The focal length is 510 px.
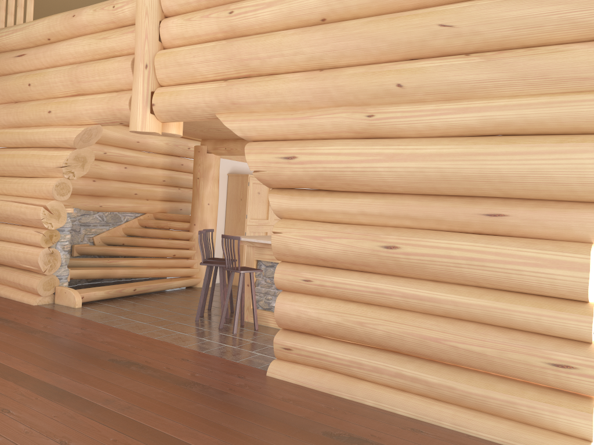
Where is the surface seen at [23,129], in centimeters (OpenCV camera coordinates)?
(-439, -150, 826)

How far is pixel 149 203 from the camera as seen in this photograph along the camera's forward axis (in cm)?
1104

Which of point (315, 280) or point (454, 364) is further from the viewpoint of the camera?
point (315, 280)

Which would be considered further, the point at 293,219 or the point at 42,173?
the point at 42,173

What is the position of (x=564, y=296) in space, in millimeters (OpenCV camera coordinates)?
(2066, 577, 3979)

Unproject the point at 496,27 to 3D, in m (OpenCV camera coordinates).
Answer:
(1.64, -1.60, 4.23)

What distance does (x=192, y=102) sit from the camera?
6.11 metres

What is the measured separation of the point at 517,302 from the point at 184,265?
7.51 metres

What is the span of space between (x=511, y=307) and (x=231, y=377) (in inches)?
108

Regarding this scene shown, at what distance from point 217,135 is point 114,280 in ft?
12.2

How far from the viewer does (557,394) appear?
3.99 metres

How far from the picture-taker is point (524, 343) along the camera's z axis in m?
4.06

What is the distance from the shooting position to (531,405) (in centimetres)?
401

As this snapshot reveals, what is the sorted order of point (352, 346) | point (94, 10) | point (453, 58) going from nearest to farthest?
point (453, 58) < point (352, 346) < point (94, 10)

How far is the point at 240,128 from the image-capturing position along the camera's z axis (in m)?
5.75

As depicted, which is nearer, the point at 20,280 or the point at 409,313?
the point at 409,313

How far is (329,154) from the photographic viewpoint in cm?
501

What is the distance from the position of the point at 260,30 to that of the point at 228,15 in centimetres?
45

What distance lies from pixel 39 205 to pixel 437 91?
20.7 ft

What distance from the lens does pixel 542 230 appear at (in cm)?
410

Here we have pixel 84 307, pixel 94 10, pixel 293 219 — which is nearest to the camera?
pixel 293 219

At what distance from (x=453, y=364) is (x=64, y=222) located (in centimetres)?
630

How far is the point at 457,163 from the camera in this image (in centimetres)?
430
